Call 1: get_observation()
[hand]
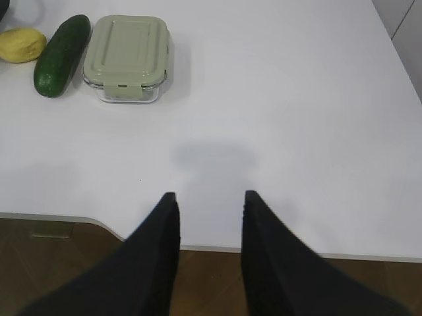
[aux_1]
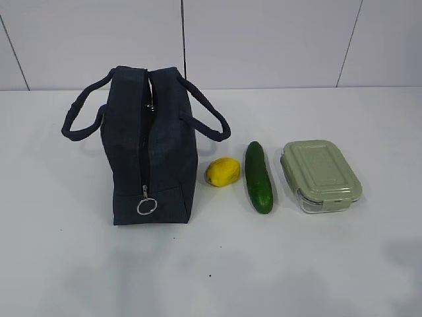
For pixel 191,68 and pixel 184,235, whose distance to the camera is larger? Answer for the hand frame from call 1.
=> Pixel 191,68
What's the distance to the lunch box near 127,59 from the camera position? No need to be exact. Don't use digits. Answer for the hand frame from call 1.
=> Sixteen inches
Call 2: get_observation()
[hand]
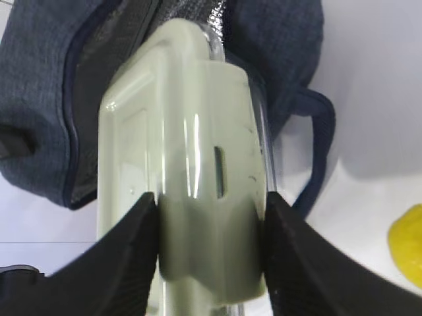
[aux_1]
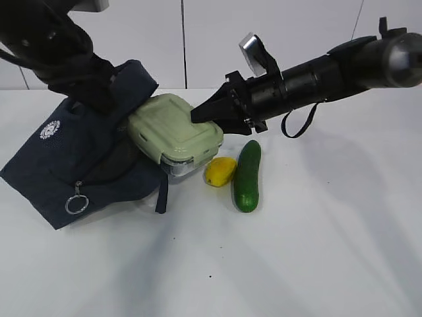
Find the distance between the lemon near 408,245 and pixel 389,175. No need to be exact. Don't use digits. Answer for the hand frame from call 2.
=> Two inches
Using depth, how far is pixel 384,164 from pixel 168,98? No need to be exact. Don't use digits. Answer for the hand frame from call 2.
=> Seven inches
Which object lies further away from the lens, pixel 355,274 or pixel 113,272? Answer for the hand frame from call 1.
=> Pixel 355,274
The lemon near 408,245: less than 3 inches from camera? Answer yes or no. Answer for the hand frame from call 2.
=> No
